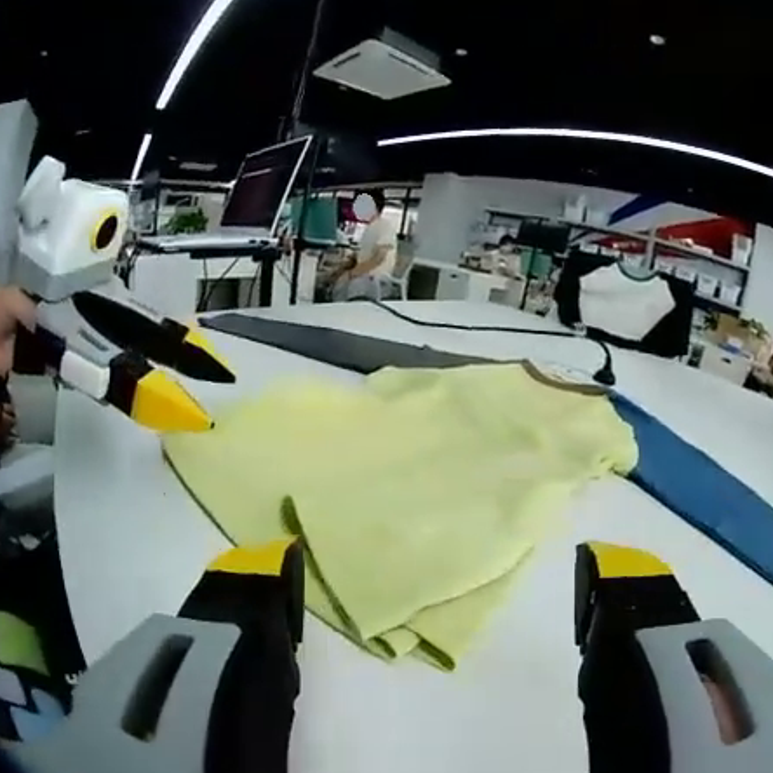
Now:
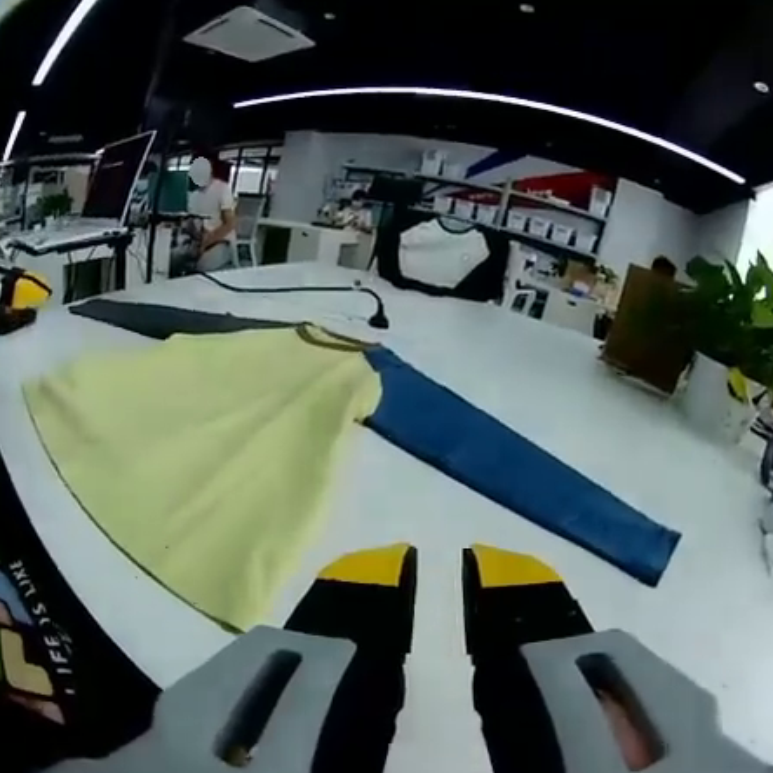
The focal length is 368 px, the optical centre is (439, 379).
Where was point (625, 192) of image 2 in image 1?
[764, 238]
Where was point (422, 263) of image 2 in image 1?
[605, 312]
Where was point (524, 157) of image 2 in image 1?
[665, 203]
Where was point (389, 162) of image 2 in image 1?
[531, 207]
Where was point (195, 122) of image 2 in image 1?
[338, 152]
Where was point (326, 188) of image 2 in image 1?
[469, 232]
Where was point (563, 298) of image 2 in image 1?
[718, 355]
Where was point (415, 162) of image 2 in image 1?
[557, 208]
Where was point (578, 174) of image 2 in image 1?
[718, 221]
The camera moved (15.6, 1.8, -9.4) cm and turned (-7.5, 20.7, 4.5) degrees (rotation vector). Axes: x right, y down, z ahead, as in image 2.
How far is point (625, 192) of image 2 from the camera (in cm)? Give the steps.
Same point in image 1: (764, 238)
Lens distortion: too large to triangulate
Depth ≈ 421.0 cm
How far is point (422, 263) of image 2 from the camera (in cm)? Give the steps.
Same point in image 1: (605, 312)
Lens distortion: too large to triangulate
Depth ≈ 123.3 cm
